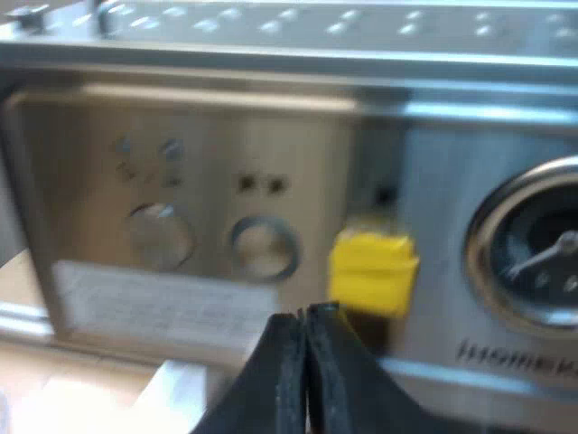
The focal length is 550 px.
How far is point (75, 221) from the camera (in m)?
0.160
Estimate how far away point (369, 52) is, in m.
0.123
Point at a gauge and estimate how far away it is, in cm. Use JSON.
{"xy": [533, 253], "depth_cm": 13.4}
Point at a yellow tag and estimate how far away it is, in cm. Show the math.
Position in the image: (372, 271)
Edges: (329, 269), (414, 278)
Span in pixels = √((414 − 329)² + (278 − 269)²) = 85 px
Physical span ≈ 2.2 cm
Depth = focal length × physical span ÷ span in pixels = 550 × 2.2 ÷ 85 = 14.2 cm
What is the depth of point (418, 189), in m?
0.132
